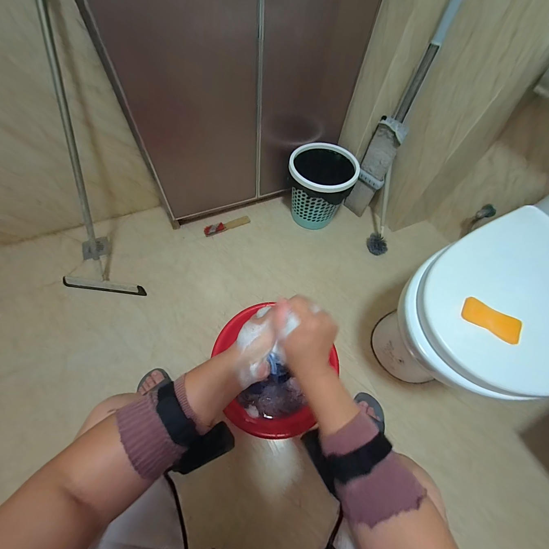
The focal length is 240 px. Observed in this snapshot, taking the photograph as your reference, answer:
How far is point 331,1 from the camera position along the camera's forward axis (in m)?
1.121

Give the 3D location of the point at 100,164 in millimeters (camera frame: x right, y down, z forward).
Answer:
(-631, -397, 877)

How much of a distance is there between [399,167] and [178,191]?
0.880 m

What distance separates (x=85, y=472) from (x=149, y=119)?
832 millimetres

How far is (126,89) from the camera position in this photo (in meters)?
0.626

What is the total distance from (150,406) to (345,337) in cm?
71.2

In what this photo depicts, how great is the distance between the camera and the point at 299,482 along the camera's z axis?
2.211ft

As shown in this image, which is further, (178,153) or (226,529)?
(178,153)

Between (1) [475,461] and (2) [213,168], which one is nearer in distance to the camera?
(1) [475,461]

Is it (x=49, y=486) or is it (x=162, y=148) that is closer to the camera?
(x=49, y=486)

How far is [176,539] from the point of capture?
339mm

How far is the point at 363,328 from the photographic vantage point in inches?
35.17

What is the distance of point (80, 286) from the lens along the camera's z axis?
895 mm

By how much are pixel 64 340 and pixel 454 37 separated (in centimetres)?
149.8

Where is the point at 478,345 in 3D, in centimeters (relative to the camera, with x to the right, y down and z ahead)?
(39.4, 13.8, 46.8)

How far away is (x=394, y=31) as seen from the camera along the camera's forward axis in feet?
2.296

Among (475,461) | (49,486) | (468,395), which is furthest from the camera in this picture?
(468,395)

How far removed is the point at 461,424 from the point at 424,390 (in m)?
0.137

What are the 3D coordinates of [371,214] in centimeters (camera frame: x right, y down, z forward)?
(46.3, -28.5, 115.1)

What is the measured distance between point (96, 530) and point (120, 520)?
0.228ft

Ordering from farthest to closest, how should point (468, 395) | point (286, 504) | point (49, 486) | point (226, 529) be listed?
1. point (468, 395)
2. point (286, 504)
3. point (226, 529)
4. point (49, 486)

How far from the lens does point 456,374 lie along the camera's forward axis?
0.467m

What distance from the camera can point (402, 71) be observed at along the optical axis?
76.4 centimetres
